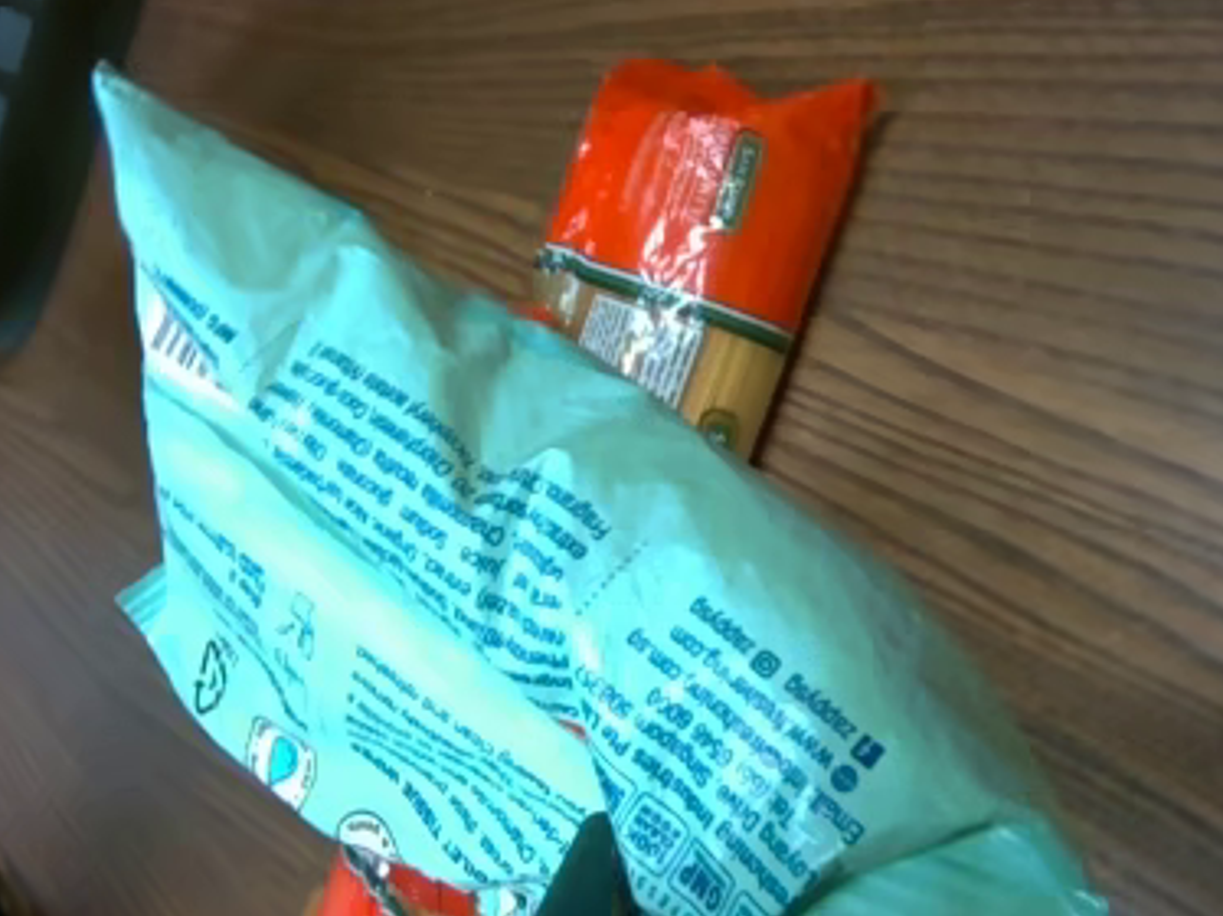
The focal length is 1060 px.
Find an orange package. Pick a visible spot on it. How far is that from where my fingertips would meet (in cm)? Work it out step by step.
Where the fingertips would meet: pixel (704, 876), depth: about 9.5 cm
Orange package: pixel (711, 168), depth: about 25.6 cm
Ahead = object depth - fingertip depth = 25.6 - 9.5 = 16.1 cm
Right of the fingertips: about 0.1 cm
Down from the fingertips: about -11.2 cm
Total distance = sqrt(ahead^2 + right^2 + down^2) = sqrt(16.1^2 + 0.1^2 + (-11.2)^2) = 19.6 cm
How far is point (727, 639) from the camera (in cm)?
7.9
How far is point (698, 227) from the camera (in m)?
0.26
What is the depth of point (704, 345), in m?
0.26
